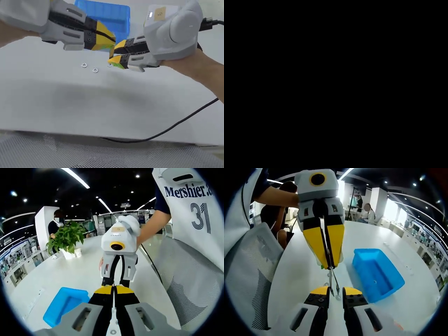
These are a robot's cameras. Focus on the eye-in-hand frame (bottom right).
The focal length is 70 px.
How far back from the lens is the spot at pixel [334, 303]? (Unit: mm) 145 millimeters
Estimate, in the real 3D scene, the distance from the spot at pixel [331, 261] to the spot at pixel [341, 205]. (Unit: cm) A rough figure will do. 10 centimeters
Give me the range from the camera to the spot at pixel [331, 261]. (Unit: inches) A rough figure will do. 3 inches
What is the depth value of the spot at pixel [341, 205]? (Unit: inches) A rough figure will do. 4 inches
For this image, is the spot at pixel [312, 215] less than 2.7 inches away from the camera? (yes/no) no
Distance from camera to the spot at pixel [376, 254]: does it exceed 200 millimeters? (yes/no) yes
